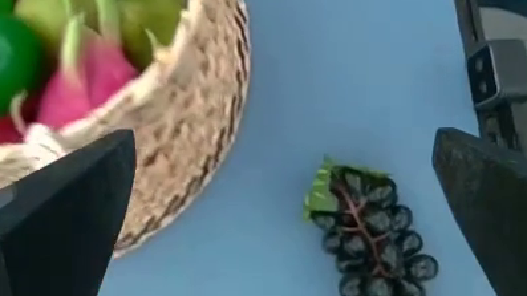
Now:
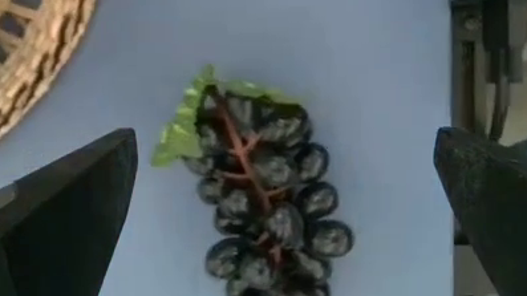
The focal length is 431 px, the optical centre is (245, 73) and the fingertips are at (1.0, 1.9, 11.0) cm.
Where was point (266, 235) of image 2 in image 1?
[378, 267]
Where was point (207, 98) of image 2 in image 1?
[331, 176]
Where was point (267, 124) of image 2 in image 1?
[370, 191]
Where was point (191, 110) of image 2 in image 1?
[325, 182]
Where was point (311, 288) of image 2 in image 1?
out of view
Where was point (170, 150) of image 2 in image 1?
[312, 209]
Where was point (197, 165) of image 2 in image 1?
[323, 223]
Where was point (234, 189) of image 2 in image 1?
[353, 235]
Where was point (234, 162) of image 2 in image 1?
[349, 219]
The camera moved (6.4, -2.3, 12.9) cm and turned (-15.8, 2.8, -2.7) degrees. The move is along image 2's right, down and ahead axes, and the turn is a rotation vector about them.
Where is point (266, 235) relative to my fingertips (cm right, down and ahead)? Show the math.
Match in image 1: (378, 267)
Lens distortion: small
With the camera's turn undone = (378, 267) rotated by (15.8, -2.8, 2.7) degrees = (340, 140)
Shift in y = 140 - 235 = -95 px
Pixels from centre = 140 - 73 = 67 px
Depth = (focal length × move down - pixels from centre × move ahead) / shift = (431 × (-2.3) - 67 × 12.9) / (-95) = (-991.3 - 864.3) / (-95) = -1855.6 / (-95) = 19.5 cm
Right of the camera = (x - centre x) × depth / focal length = (266 - 245) × 19.5 / 431 = 1.0 cm
Down from the camera = (y - centre y) × depth / focal length = (235 - 73) × 19.5 / 431 = 7.3 cm
Offset = (right, down, depth) - fingertips = (1.0, 7.3, 19.5) - (1.0, 1.9, 11.0) = (0.0, 5.4, 8.5) cm
Would closing now pinch that exact spot? no
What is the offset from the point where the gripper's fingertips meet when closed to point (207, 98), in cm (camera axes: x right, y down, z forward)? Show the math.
Match in image 1: (331, 176)
Lens distortion: small
With the camera's turn undone = (331, 176) rotated by (15.8, -2.8, 2.7) degrees = (305, 58)
Shift in x = 305 - 207 = 98 px
Pixels from centre = 305 - 245 = 60 px
Depth = (focal length × move right - pixels from centre × move ahead) / shift = (431 × 6.4 - 60 × 12.9) / 98 = (2758.4 - 774) / 98 = 1984.4 / 98 = 20.2 cm
Right of the camera = (x - centre x) × depth / focal length = (207 - 245) × 20.2 / 431 = -1.8 cm
Down from the camera = (y - centre y) × depth / focal length = (98 - 73) × 20.2 / 431 = 1.2 cm
Offset = (right, down, depth) - fingertips = (-1.8, 1.2, 20.2) - (1.0, 1.9, 11.0) = (-2.8, -0.7, 9.2) cm
Would closing now pinch that exact spot? no
